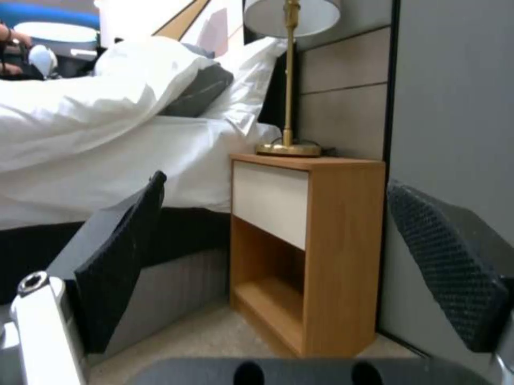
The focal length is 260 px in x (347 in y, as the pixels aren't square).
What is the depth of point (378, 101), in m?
0.817
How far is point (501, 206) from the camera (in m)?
0.610
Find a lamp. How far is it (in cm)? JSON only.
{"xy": [288, 19], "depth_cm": 83.0}
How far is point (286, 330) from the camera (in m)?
0.738
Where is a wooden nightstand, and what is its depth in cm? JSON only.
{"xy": [308, 214], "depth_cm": 61.2}
